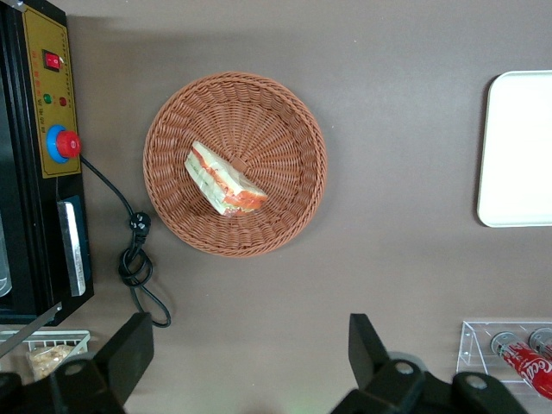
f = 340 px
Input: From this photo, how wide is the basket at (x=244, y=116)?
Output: 288 millimetres
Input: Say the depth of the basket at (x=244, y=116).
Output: 554 millimetres from the camera.
